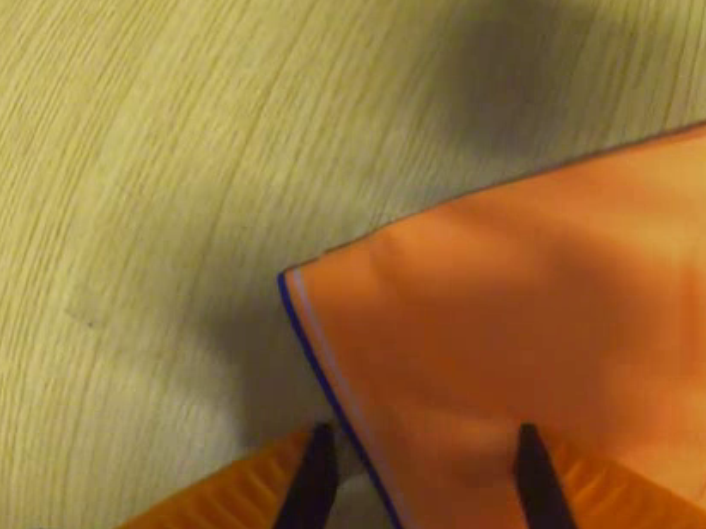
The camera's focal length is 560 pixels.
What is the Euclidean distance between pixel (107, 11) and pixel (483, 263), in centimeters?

Around 17.1 centimeters

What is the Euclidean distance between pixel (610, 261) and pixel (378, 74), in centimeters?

Around 9.5 centimeters

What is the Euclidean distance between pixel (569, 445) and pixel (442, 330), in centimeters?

Around 5.2 centimeters

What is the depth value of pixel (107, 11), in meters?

Around 0.173 meters

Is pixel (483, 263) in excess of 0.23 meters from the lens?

Nope

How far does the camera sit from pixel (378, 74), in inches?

Around 6.3 inches

